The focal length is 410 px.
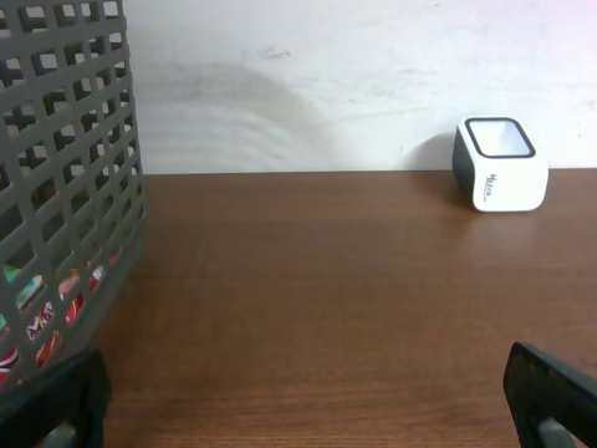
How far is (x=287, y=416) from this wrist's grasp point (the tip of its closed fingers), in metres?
0.20

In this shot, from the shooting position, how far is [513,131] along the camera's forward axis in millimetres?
527

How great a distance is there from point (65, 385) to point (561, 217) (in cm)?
55.7

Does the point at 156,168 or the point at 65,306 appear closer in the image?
the point at 65,306

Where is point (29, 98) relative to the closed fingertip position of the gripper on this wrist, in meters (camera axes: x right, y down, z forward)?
(-0.150, -0.103, 0.130)

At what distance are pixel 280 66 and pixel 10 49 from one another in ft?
1.31

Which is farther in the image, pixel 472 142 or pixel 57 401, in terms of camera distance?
pixel 472 142

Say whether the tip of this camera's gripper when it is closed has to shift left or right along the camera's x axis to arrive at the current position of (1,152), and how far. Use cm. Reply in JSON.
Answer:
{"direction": "left", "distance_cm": 15.1}

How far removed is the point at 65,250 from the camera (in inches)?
12.27

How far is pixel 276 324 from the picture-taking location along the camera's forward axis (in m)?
0.34

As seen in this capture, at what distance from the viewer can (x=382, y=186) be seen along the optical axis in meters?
0.58

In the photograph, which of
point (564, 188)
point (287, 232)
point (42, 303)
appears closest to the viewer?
point (42, 303)

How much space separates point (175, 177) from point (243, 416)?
437mm

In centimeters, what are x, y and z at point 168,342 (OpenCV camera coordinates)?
(-10.5, 9.6, 32.9)

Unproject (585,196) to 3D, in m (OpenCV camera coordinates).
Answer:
(0.394, -0.039, 0.539)

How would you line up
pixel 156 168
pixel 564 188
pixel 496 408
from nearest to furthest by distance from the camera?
pixel 496 408 → pixel 564 188 → pixel 156 168

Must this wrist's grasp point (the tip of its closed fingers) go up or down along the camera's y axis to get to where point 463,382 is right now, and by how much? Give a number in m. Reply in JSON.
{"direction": "down", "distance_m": 0.081}

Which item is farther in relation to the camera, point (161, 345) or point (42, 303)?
point (161, 345)

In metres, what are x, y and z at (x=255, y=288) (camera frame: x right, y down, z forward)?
(-0.041, 0.061, 0.387)

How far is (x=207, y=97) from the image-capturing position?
0.59 meters

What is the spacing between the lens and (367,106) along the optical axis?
23.15 inches

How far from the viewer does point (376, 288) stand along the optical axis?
38.3 cm

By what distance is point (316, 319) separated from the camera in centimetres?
34.8

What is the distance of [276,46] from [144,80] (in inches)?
7.70

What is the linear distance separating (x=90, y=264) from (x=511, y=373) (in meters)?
0.31

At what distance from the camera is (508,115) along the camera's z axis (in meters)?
0.59

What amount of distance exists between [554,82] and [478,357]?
458 millimetres
